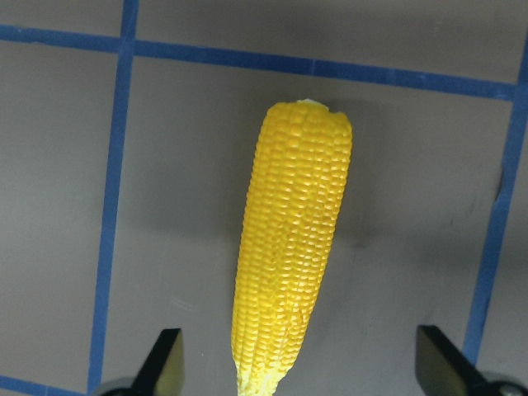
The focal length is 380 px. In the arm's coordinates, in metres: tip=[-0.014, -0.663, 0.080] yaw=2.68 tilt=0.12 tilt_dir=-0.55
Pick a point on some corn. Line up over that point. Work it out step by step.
Corn: pixel (293, 265)
Going straight down, the gripper lands at: (299, 301)
Error right in the picture ≈ -0.002 m
Error up in the picture ≈ 0.020 m
Picture right, in the arm's axes = (cos(yaw), sin(yaw)) = (cos(2.68), sin(2.68)) = (-0.895, 0.445)
Picture up, in the arm's axes = (-sin(yaw), cos(yaw)) = (-0.445, -0.895)
Move = error right · picture right + error up · picture up = -0.002 · (-0.895, 0.445) + 0.020 · (-0.445, -0.895) = (-0.007, -0.019) m
Target = tip + move = (-0.014, -0.663) + (-0.007, -0.019) = (-0.021, -0.682) m
Distance to move = √((-0.007)² + (-0.019)²) = 0.02025 m
Lined up before moving (within 0.02 m)? 0.02025 ≥ 0.02, so no
